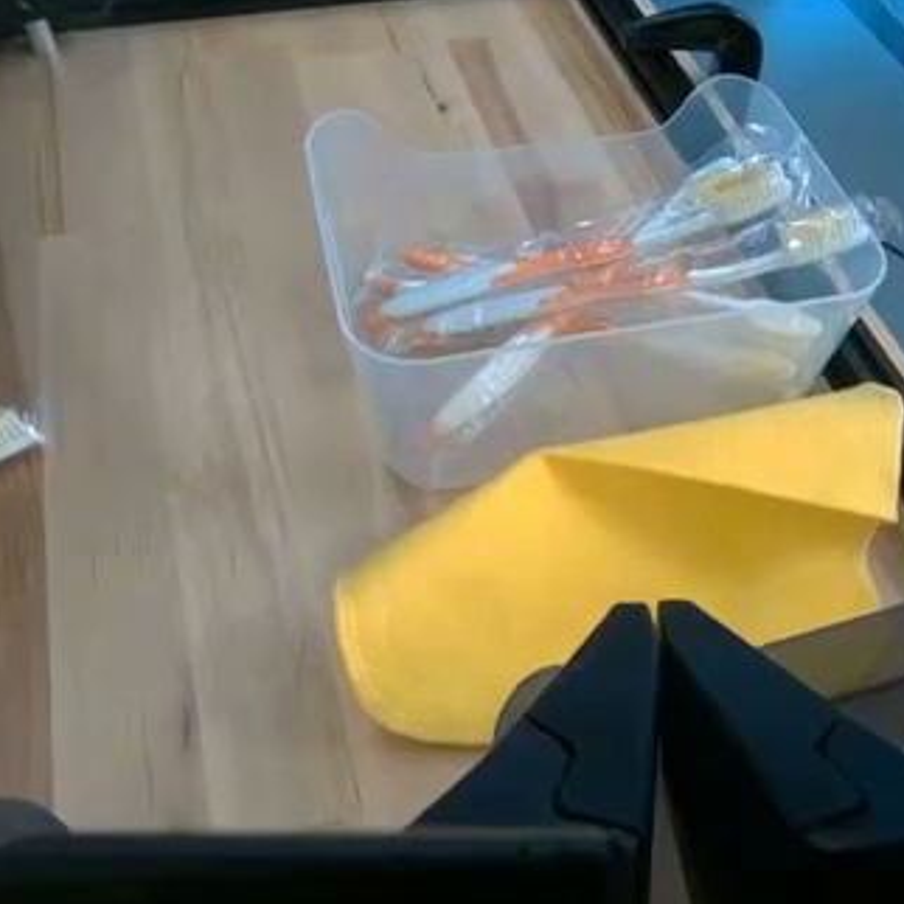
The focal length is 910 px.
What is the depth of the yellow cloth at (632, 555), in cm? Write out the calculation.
True size ≈ 20.3 cm
Edges: (342, 656), (897, 464)
Size in pixels = sqrt((897 - 342)^2 + (656 - 464)^2) = 587 px
Depth = focal length * true size / size in pixels = 910 * 20.3 / 587 = 31.5 cm
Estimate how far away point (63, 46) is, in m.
0.502
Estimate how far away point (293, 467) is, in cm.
35.3
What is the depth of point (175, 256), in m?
0.414
